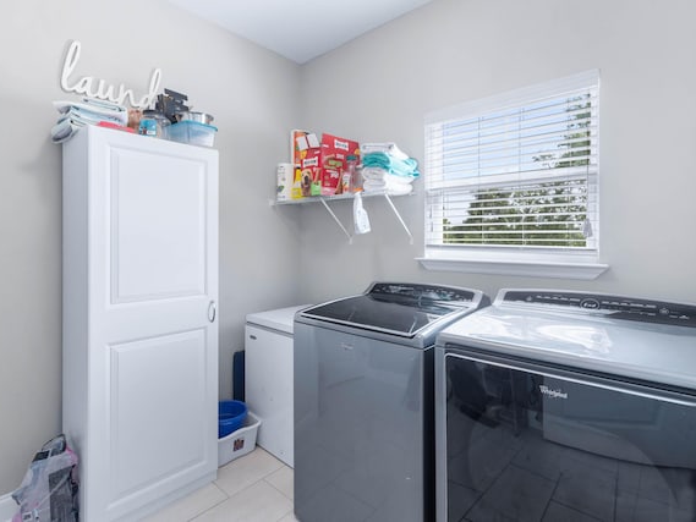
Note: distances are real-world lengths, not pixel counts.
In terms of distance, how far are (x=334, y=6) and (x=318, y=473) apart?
254 centimetres

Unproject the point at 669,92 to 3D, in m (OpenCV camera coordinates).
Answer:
(1.28, -0.67, 1.58)

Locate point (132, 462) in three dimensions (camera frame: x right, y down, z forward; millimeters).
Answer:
(-1010, 945, 1768)

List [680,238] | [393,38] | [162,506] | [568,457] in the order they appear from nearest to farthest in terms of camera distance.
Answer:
[568,457] → [680,238] → [162,506] → [393,38]

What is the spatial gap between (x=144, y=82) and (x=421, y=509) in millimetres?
2489

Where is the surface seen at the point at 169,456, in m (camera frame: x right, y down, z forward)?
(-0.90, 0.98, 1.90)

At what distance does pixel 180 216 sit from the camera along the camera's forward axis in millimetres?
1929

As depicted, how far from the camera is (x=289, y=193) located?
2735 mm

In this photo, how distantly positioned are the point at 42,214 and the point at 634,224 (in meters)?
2.70

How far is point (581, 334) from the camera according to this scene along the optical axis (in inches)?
51.5

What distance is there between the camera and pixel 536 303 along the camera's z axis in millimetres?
1701

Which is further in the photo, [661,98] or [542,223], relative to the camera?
[542,223]

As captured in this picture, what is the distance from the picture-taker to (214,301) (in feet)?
6.87

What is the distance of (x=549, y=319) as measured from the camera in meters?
1.52

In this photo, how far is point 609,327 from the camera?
4.61 ft

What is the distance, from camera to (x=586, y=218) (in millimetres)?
1799

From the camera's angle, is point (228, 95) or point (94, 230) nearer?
point (94, 230)

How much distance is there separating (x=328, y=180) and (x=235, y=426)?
5.33ft

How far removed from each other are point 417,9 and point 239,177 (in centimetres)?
152

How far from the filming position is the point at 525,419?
1.17 meters

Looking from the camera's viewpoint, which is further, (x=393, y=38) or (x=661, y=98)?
(x=393, y=38)

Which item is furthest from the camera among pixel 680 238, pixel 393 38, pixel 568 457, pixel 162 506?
pixel 393 38

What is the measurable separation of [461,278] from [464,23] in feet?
4.56
